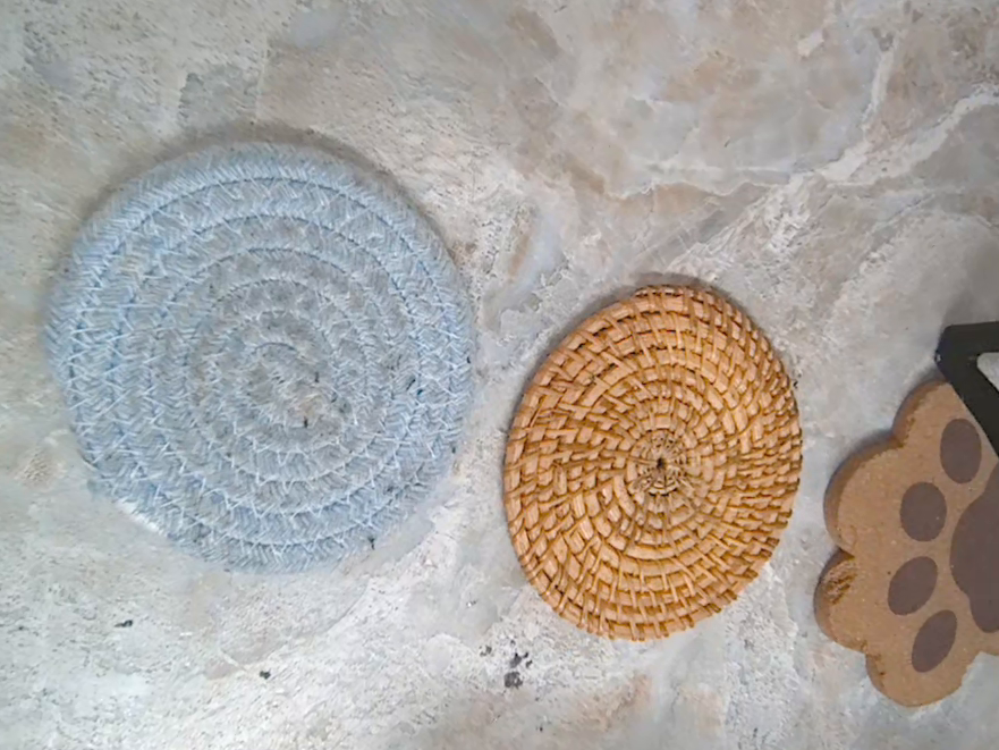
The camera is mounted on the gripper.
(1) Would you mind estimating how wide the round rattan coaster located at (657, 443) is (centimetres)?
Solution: 10.4 cm.
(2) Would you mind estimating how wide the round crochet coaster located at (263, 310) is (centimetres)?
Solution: 10.1 cm.
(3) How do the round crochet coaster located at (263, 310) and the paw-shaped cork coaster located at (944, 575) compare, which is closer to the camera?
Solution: The round crochet coaster.
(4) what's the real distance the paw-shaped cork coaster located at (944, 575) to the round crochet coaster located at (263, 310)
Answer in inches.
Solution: 10.3 in.
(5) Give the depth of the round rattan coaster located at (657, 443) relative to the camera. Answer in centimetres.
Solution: 24.0 cm.
